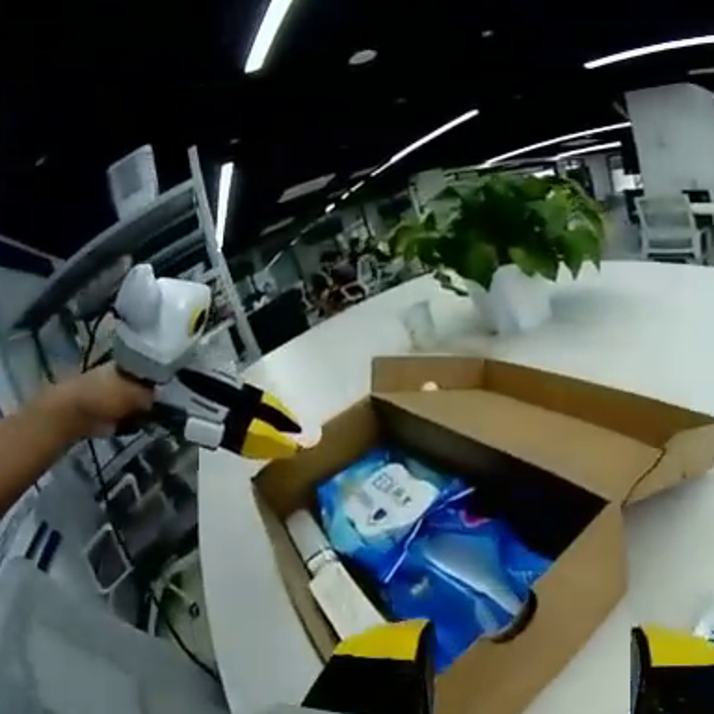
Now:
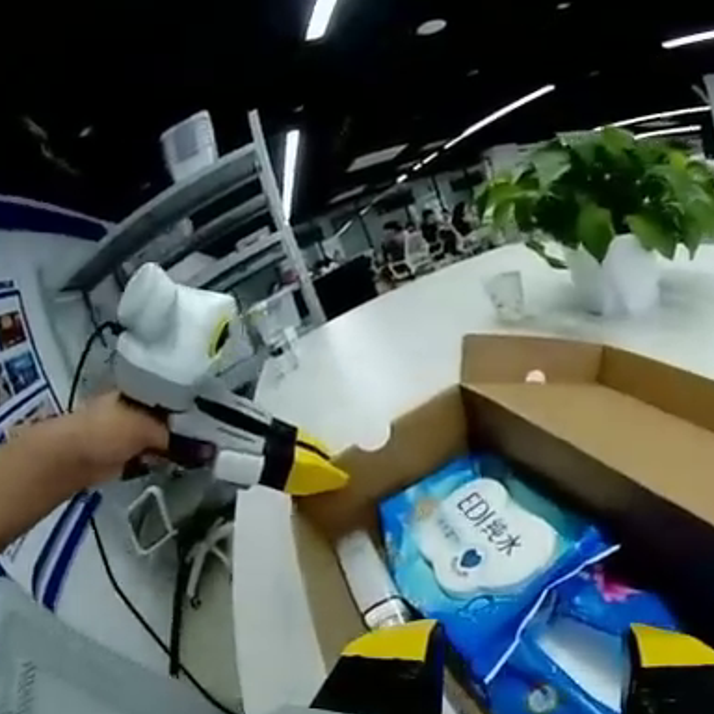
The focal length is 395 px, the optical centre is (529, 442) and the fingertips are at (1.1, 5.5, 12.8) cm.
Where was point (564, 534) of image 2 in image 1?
[440, 488]
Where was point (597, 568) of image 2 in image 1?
[460, 505]
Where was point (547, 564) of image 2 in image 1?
[429, 509]
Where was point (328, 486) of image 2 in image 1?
[277, 454]
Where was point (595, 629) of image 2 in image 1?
[455, 539]
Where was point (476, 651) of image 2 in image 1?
[379, 565]
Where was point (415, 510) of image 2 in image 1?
[342, 490]
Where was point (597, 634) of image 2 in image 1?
[456, 541]
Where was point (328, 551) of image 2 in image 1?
[279, 524]
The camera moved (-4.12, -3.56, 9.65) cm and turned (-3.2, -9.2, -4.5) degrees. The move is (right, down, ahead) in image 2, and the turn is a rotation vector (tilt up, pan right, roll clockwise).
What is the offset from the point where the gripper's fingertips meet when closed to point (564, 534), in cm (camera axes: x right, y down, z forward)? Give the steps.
In image 1: (440, 488)
Lens distortion: small
Without the rotation = (440, 488) rotated by (3.2, 9.2, 4.5) degrees = (503, 460)
Parallax in y = 460 − 534 = -74 px
Pixels from centre = 460 − 442 = 18 px
Depth = (focal length × move down − pixels from centre × move ahead) / parallax = (395 × (-3.56) − 18 × 9.65) / (-74) = (-1406.2 − 173.7) / (-74) = -1579.9 / (-74) = 21.4 cm
Right of the camera = (x − centre x) × depth / focal length = (564 − 529) × 21.4 / 395 = 1.9 cm
Down from the camera = (y − centre y) × depth / focal length = (534 − 442) × 21.4 / 395 = 5.0 cm
From the fingertips = (right, down, depth) − fingertips = (1.9, 5.0, 21.4) − (1.1, 5.5, 12.8) = (0.8, -0.5, 8.6) cm
Between the fingers? no
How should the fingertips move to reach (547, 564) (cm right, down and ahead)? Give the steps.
In image 1: (429, 509)
Lens distortion: small
Without the rotation = (429, 509) rotated by (3.2, 9.2, 4.5) degrees = (491, 480)
Parallax in y = 480 − 564 = -84 px
Pixels from centre = 480 − 442 = 38 px
Depth = (focal length × move down − pixels from centre × move ahead) / parallax = (395 × (-3.56) − 38 × 9.65) / (-84) = (-1406.2 − 366.7) / (-84) = -1772.9 / (-84) = 21.1 cm
Right of the camera ≈ 1.0 cm
Down from the camera ≈ 6.8 cm
From the fingertips = (right, down, depth) − fingertips = (1.0, 6.8, 21.1) − (1.1, 5.5, 12.8) = (-0.1, 1.3, 8.3) cm
Between the fingers? no
